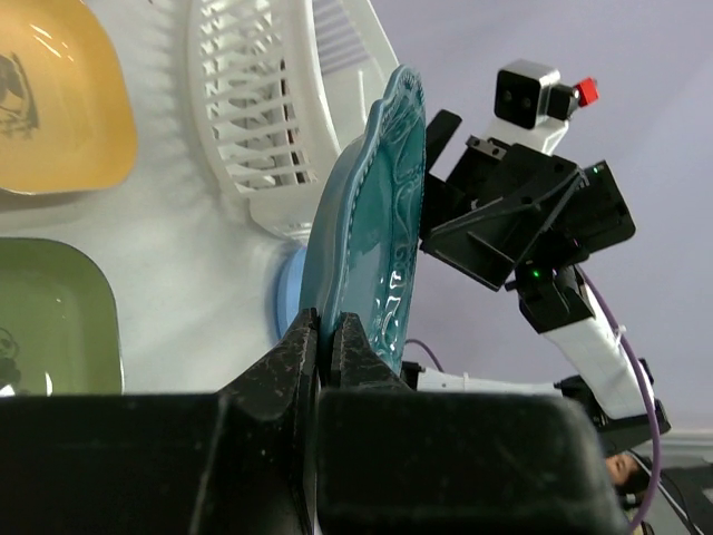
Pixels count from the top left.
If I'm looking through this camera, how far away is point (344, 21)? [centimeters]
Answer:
approximately 59.6 cm
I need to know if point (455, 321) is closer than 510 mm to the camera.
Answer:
no
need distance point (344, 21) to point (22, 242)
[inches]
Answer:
approximately 19.9 in
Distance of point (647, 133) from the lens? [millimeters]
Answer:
approximately 702 mm
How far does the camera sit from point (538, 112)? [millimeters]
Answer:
approximately 325 mm
